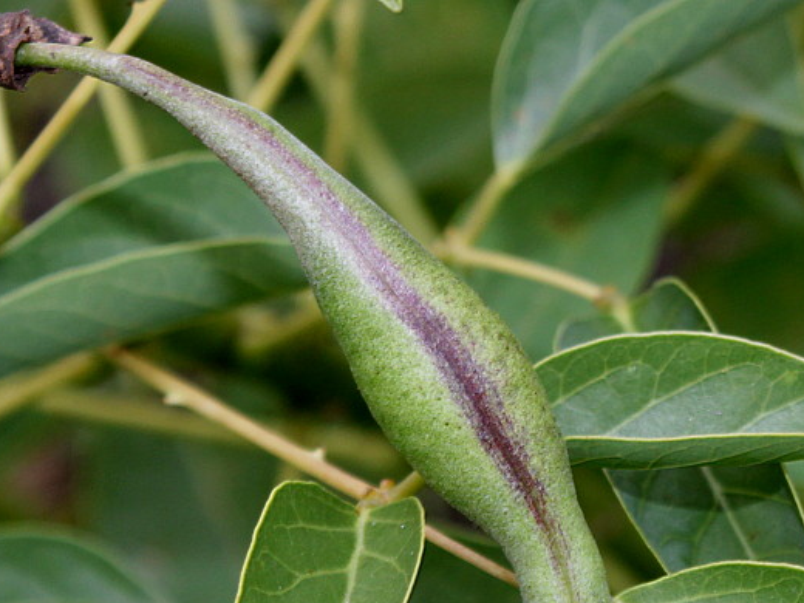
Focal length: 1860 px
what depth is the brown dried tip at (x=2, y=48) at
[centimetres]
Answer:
20.7cm
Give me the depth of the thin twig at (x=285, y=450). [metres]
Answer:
0.237m
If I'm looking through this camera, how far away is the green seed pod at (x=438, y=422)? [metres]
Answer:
0.202m
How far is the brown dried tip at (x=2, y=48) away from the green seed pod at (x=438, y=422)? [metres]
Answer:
0.064m
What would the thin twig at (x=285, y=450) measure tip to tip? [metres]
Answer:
0.061m
